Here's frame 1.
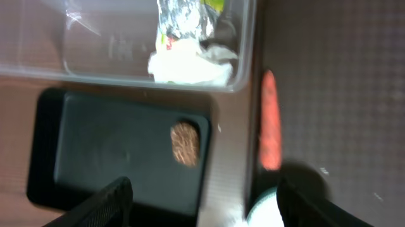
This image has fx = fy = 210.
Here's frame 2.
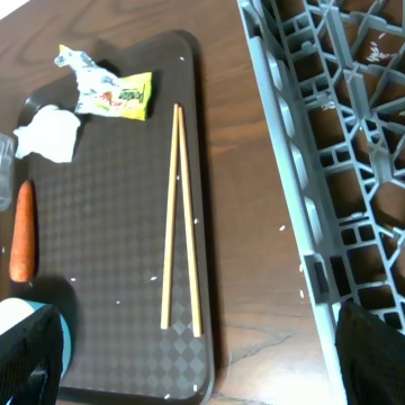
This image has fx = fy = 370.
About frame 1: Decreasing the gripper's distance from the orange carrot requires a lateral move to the right.
